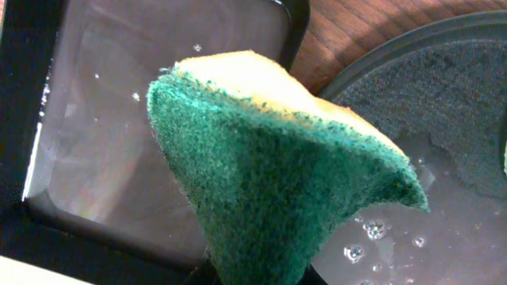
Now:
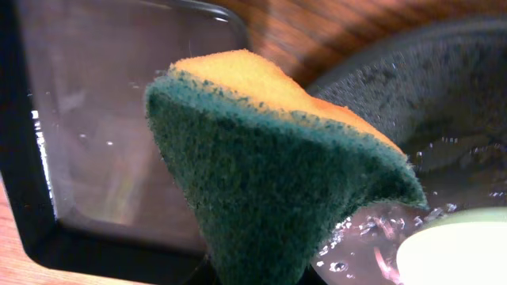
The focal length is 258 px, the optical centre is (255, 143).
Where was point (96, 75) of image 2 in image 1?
[133, 35]
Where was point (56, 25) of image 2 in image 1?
out of view
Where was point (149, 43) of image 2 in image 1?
[198, 13]
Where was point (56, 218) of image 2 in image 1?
[24, 197]
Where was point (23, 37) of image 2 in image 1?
out of view
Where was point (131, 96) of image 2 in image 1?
[163, 63]
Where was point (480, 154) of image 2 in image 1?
out of view
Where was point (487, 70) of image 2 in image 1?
out of view
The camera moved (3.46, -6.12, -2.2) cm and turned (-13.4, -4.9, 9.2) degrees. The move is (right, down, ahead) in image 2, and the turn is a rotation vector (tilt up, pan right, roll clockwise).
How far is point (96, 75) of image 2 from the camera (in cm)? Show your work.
Same point in image 1: (133, 35)
Lens distortion: small
With the camera's turn undone = (133, 35) rotated by (13.4, 4.9, -9.2) degrees = (124, -16)
Shift in y = -16 - 75 = -91 px
Pixels from centre = -16 - 143 = -159 px
Depth = (focal length * move down - pixels from centre * move ahead) / shift = (258 * (-6.12) - (-159) * (-2.2)) / (-91) = (-1578.96 - 349.8) / (-91) = -1928.76 / (-91) = 21.2 cm
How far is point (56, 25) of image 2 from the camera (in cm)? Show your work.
Same point in image 1: out of view, so can't triangulate
Depth ≈ 19.6 cm
